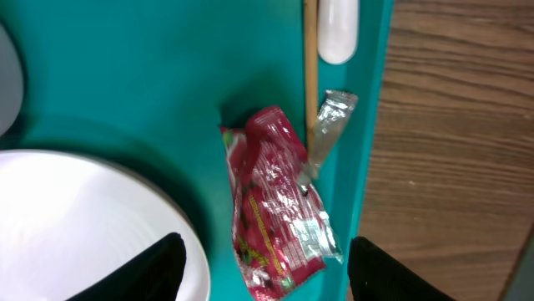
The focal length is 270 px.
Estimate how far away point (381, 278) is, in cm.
7.1
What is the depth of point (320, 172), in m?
0.18
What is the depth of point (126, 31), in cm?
14.7
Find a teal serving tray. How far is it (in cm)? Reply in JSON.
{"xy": [148, 70], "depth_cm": 15.5}
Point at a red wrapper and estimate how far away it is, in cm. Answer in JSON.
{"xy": [269, 256], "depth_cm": 17.0}
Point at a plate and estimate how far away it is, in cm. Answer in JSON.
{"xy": [86, 214], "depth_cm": 18.4}
